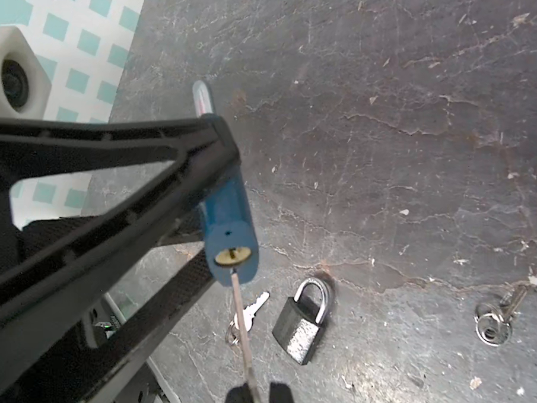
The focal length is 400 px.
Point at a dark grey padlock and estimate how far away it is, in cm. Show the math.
Location: (296, 332)
Opposite edges: (283, 308), (324, 328)
Size in pixels = √((324 − 283)² + (328 − 308)²) = 46 px
Physical size ≈ 3.0 cm
Distance = focal length × physical size ÷ size in pixels = 400 × 3.0 ÷ 46 = 26.1 cm
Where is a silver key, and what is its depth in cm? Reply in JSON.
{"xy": [261, 300], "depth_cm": 30.7}
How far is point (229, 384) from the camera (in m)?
0.316
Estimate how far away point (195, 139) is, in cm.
10.7
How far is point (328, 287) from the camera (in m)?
0.266
